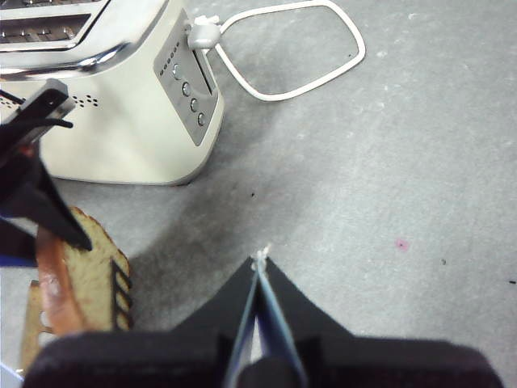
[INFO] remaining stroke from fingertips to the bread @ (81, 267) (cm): 12.2
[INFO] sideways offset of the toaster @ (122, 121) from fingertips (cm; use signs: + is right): -12.7
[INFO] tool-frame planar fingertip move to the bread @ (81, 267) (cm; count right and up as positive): (-13.8, -8.0)
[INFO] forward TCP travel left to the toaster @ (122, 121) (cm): 21.3
